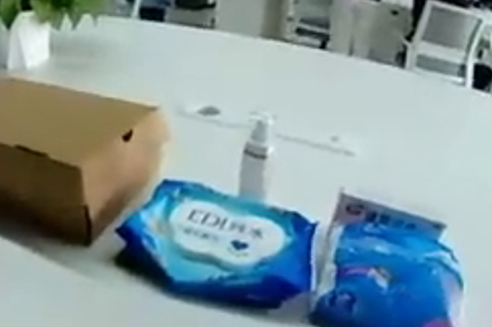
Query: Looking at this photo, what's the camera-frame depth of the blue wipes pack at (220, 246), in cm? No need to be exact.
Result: 38 centimetres
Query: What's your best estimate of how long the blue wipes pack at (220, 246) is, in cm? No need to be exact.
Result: 17 centimetres
